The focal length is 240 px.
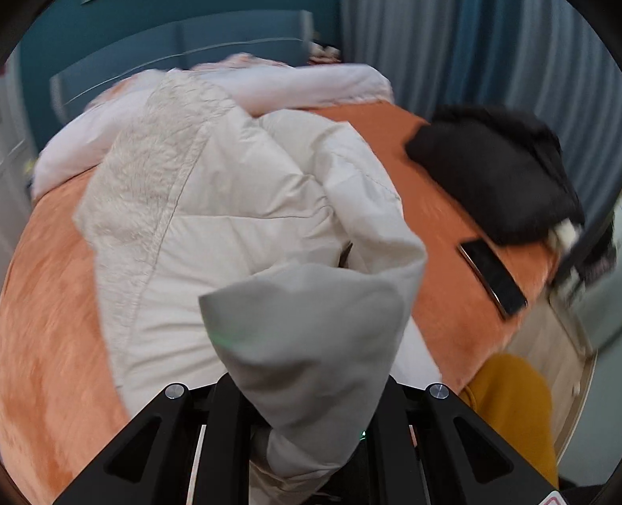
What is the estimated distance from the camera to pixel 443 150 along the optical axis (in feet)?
1.648

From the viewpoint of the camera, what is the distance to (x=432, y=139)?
0.532 metres

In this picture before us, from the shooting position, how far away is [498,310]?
0.304m

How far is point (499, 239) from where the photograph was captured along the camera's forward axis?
15.78 inches

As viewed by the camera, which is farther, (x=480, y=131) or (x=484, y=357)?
(x=480, y=131)

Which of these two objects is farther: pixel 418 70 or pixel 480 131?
pixel 418 70

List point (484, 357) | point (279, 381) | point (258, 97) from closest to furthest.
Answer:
point (279, 381), point (484, 357), point (258, 97)

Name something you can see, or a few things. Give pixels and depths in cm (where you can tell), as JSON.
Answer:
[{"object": "orange bedspread", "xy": [51, 334]}, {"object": "white coat", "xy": [245, 203]}, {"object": "orange bed", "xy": [51, 313]}, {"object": "phone", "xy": [492, 276], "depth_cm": 34.7}]

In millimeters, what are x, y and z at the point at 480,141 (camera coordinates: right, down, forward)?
(399, -269, 439)

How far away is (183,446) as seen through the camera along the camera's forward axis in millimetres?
46

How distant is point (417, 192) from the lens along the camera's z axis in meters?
0.496

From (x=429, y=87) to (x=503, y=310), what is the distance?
1.630 metres

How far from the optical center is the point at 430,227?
0.416 meters

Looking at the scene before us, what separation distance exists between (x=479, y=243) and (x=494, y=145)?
25.6cm

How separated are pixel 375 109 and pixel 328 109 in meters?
0.240

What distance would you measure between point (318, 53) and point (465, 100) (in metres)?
1.200

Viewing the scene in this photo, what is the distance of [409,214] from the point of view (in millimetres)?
438

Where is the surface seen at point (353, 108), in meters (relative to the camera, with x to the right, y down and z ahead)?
(0.180, -0.628, 0.930)
